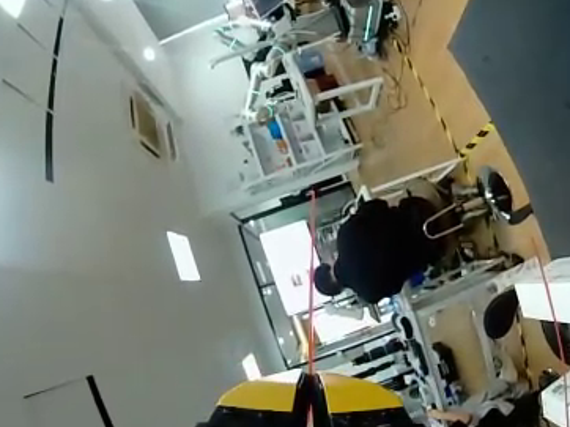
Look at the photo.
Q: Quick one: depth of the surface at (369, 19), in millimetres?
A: 2136 mm
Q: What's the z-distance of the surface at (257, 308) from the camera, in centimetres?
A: 612.2 cm
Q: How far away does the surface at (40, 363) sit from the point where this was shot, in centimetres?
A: 122.2 cm
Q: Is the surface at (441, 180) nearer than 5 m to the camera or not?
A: yes
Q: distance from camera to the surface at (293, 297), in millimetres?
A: 2266 mm
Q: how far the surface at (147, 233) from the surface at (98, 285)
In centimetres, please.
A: 108.5 cm
